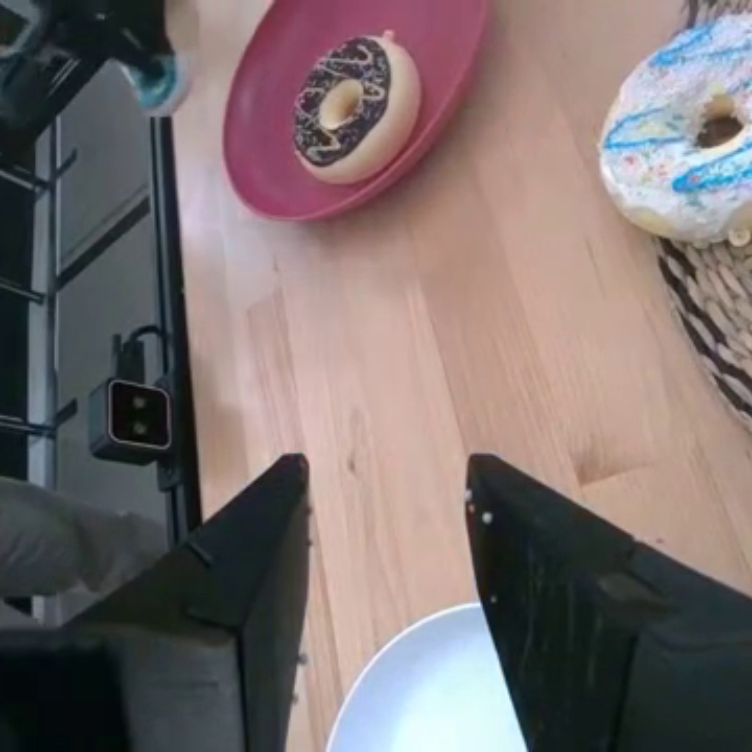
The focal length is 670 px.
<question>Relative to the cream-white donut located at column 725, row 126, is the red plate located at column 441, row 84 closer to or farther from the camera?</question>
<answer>Farther</answer>
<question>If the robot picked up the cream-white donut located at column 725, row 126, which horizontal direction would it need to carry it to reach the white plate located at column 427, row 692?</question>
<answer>Left</answer>
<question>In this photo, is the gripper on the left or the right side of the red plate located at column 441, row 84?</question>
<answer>Left</answer>
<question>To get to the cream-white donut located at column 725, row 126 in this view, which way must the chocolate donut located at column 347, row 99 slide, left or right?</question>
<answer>Right</answer>
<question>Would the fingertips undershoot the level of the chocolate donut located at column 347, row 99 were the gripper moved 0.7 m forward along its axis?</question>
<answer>No</answer>
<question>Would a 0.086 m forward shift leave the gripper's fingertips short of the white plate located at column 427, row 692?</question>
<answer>Yes</answer>
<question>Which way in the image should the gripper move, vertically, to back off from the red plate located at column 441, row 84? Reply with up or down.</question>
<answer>Down</answer>
